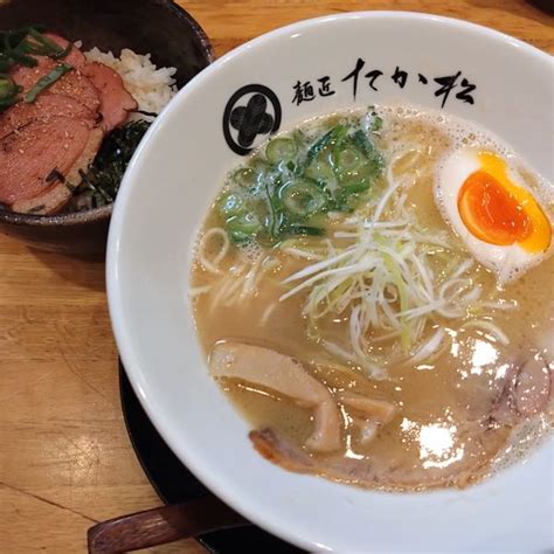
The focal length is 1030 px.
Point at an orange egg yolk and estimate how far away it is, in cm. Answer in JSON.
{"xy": [501, 208], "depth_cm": 39.2}
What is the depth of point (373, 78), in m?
0.39
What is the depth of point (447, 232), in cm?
38.8
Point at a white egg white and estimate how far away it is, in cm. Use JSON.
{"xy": [450, 213], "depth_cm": 39.1}
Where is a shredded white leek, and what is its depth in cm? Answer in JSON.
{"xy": [389, 285], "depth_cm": 36.6}
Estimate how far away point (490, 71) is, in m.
0.38
